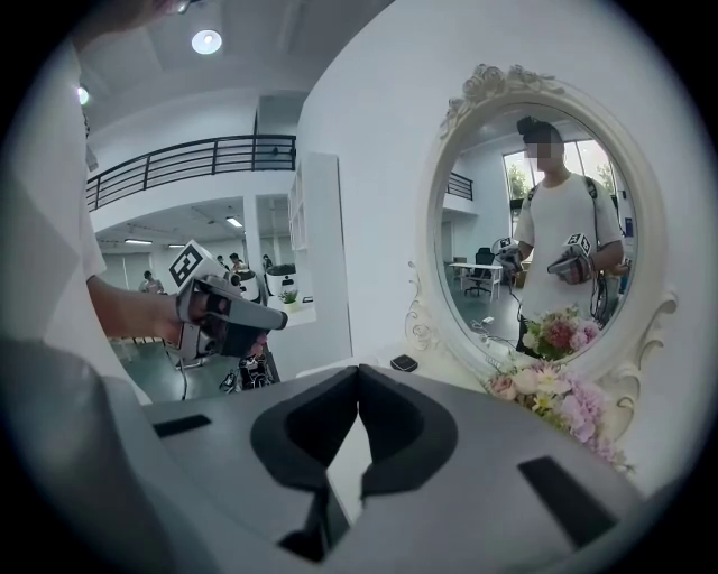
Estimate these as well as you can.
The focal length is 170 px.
- If you stretched a string from the spot at (305, 309) straight to the spot at (330, 234), how long would it be?
[A] 0.31m
[B] 0.62m
- [B] 0.62m
- The spot at (282, 200) to the spot at (258, 174), how far?
[A] 0.69m
[B] 1.13m
- [A] 0.69m
- Straight-line distance, the spot at (481, 348) to the spot at (252, 164)?
[A] 3.88m
[B] 7.72m
- [A] 3.88m
- How far into the scene is the spot at (282, 200), counting from the camera?
[A] 3.00m
[B] 5.99m
- [A] 3.00m
